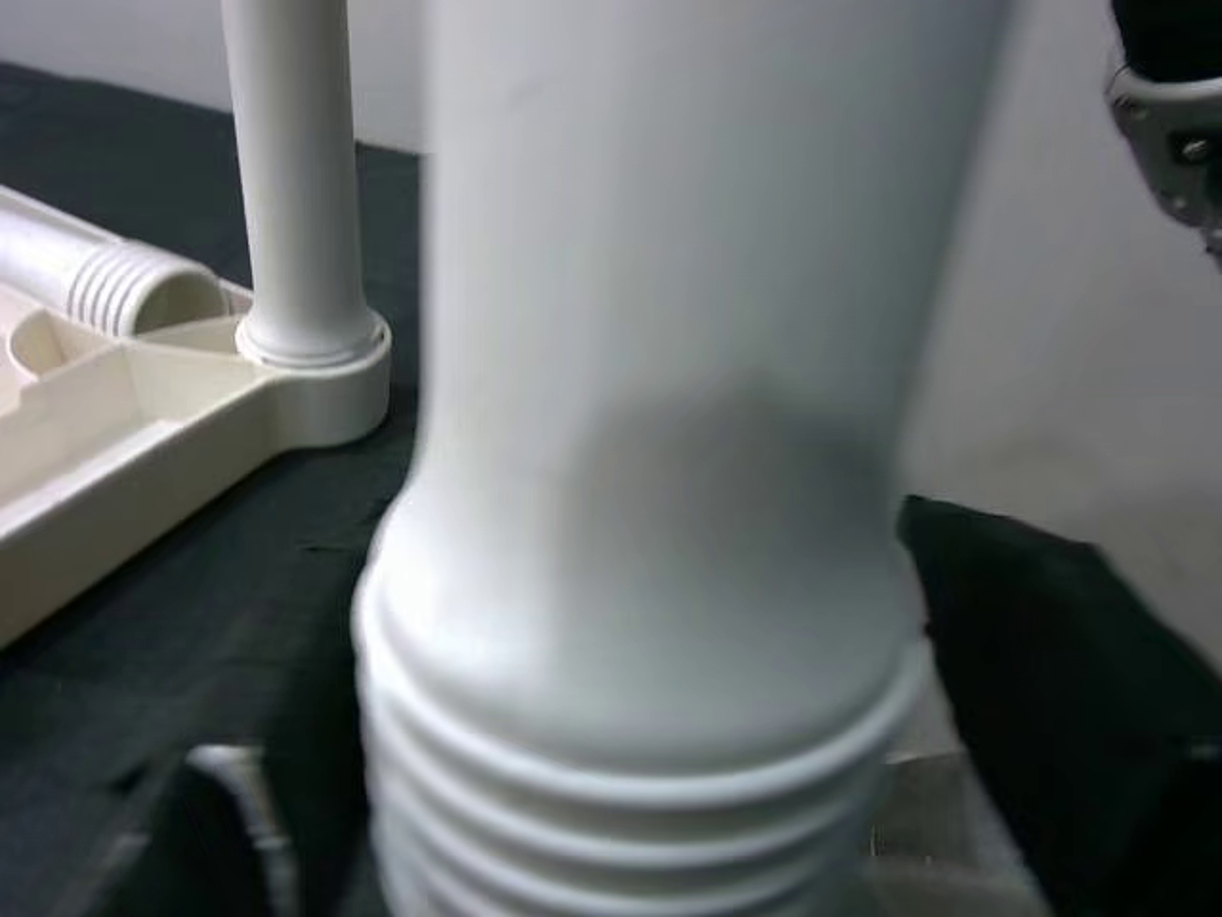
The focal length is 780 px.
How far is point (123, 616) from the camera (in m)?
0.23
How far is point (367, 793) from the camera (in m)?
0.07
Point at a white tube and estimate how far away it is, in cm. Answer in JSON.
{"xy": [642, 650], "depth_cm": 5.6}
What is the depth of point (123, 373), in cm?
27.4
